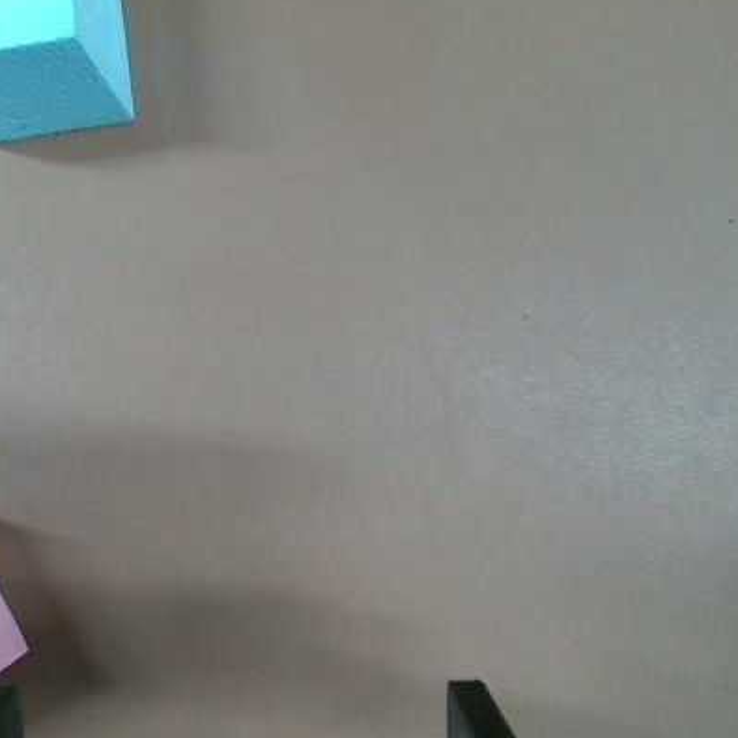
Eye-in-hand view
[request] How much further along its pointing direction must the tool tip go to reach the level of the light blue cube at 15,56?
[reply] Approx. 6.6 centimeters.
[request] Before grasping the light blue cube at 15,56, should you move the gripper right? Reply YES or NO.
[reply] NO.
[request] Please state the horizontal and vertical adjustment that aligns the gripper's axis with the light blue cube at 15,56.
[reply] 6.7 centimeters left, 16.2 centimeters up.
